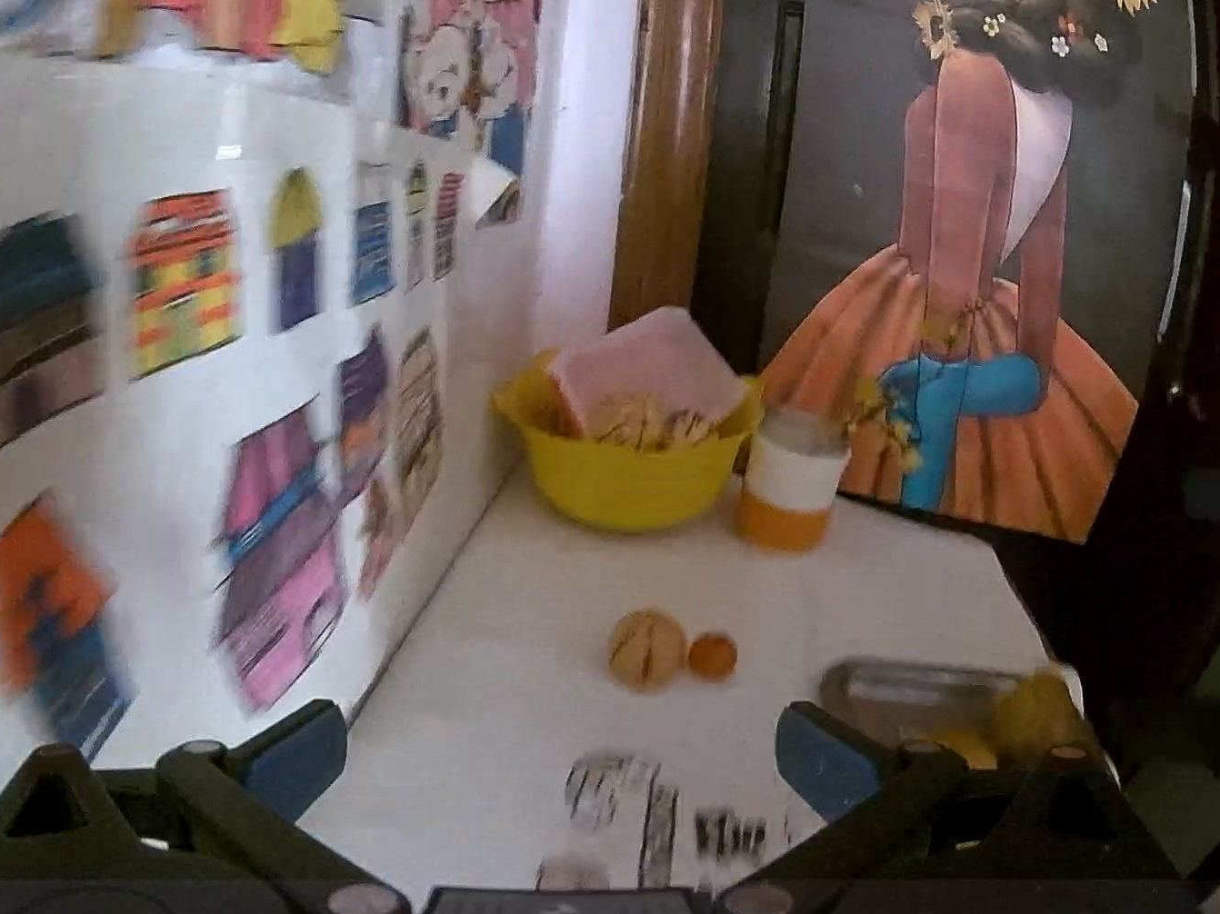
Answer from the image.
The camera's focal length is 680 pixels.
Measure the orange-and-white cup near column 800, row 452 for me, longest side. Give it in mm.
Approximately 114 millimetres.
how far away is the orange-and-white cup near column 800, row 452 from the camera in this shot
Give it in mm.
Approximately 488 millimetres.
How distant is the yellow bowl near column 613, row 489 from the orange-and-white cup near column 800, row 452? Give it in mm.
Approximately 147 millimetres.
